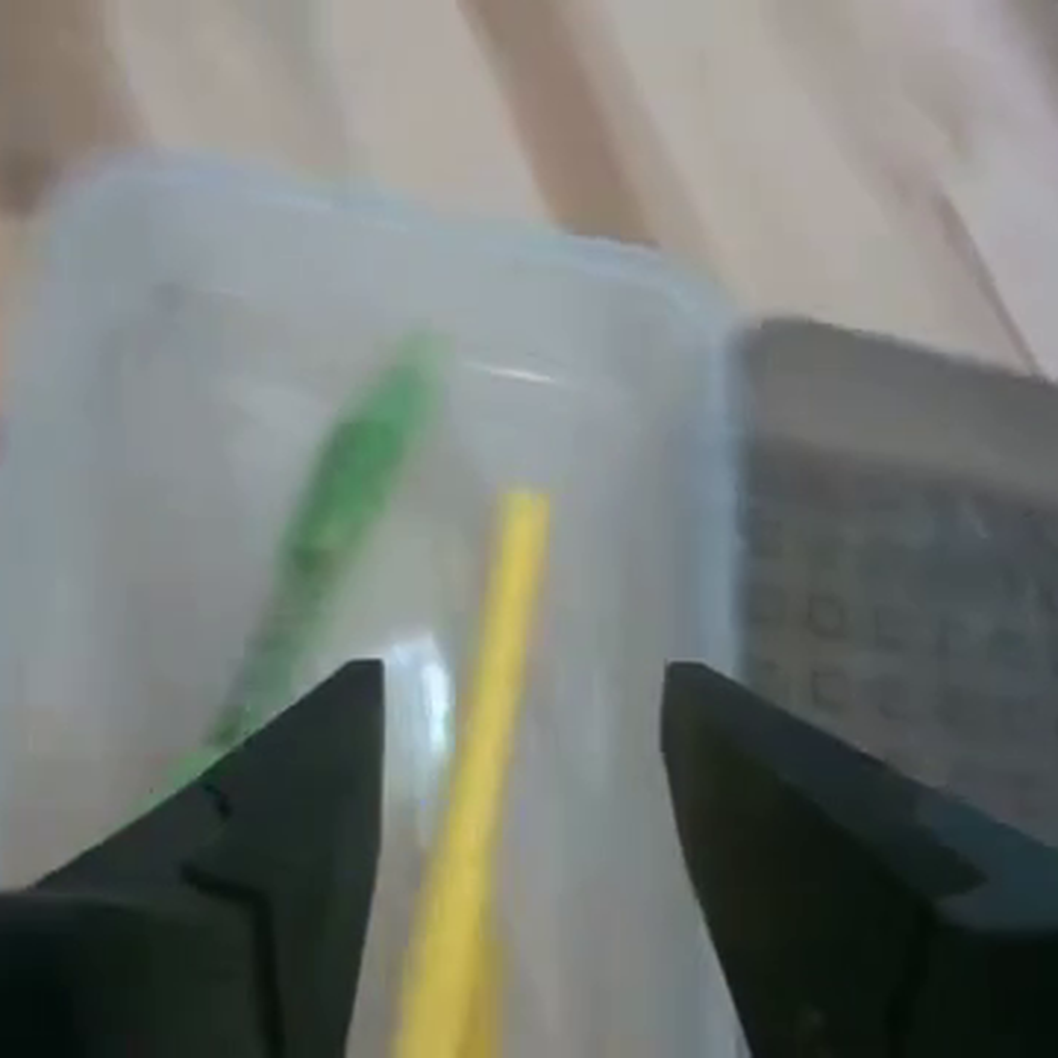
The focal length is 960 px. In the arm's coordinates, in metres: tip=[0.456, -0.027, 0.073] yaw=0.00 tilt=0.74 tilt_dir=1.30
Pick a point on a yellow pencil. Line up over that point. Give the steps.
Yellow pencil: at (474, 733)
Spot straight below the gripper: (385, 773)
Error right in the image ≈ 0.015 m
Error up in the image ≈ 0.007 m
Image right, in the arm's axes = (cos(yaw), sin(yaw)) = (cos(0.00), sin(0.00)) = (1.000, 0.000)
Image up, in the arm's axes = (-sin(yaw), cos(yaw)) = (0.000, 1.000)
Move = error right * image right + error up * image up = 0.015 * (1.000, 0.000) + 0.007 * (0.000, 1.000) = (0.015, 0.007) m
Goal = tip + move = (0.456, -0.027) + (0.015, 0.007) = (0.471, -0.020) m
Distance to move = sqrt(0.015^2 + 0.007^2) = 0.017 m
Lined up to begin with (within 0.02 m)? 0.017 < 0.02, so yes
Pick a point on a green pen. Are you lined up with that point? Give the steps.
Green pen: at (330, 483)
Spot straight below the gripper: (385, 773)
Error right in the image ≈ -0.014 m
Error up in the image ≈ 0.056 m
Image right, in the arm's axes = (cos(yaw), sin(yaw)) = (cos(0.00), sin(0.00)) = (1.000, 0.000)
Image up, in the arm's axes = (-sin(yaw), cos(yaw)) = (0.000, 1.000)
Move = error right * image right + error up * image up = -0.014 * (1.000, 0.000) + 0.056 * (0.000, 1.000) = (-0.014, 0.056) m
Goal = tip + move = (0.456, -0.027) + (-0.014, 0.056) = (0.442, 0.029) m
Distance to move = sqrt((-0.014)^2 + 0.056^2) = 0.058 m
Lined up (within 0.02 m)? 0.058 >= 0.02, so no
